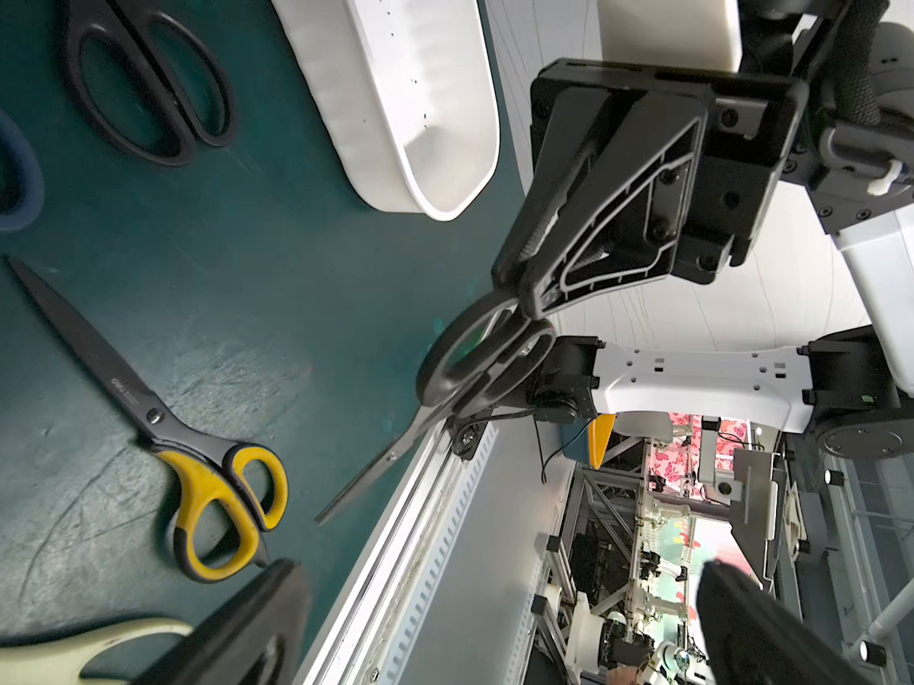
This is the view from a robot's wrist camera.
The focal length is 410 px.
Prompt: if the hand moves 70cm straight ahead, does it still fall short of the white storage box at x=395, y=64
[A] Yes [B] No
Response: [B]

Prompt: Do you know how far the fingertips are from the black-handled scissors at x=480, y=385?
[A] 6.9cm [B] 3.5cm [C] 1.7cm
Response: [A]

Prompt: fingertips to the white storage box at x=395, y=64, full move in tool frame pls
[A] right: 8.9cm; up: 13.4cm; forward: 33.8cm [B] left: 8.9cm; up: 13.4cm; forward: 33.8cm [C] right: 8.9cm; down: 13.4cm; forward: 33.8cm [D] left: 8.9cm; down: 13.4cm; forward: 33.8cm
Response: [B]

